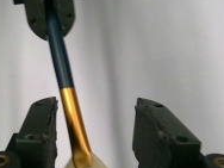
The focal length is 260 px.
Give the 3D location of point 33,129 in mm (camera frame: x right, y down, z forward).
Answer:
(-23, 13, 74)

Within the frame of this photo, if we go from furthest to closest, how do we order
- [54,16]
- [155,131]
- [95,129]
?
1. [95,129]
2. [54,16]
3. [155,131]

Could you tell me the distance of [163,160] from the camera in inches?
2.96

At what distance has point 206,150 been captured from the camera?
22.6cm

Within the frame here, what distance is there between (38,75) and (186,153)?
0.18 meters

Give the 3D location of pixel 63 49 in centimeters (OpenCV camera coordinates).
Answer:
(-2.4, -1.7, 12.4)

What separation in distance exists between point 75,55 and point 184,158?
0.588 ft

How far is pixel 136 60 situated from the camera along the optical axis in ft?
0.80

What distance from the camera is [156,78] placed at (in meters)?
0.24

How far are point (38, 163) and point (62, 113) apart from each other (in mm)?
153

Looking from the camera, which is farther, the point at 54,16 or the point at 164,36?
the point at 164,36

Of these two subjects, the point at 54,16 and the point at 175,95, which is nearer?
the point at 54,16

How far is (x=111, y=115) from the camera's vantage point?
22.4cm

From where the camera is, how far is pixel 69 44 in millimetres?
240

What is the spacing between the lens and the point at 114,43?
24.6cm

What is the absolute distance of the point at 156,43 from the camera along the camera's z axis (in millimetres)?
251

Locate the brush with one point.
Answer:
(74, 129)

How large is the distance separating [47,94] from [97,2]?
4.07 inches
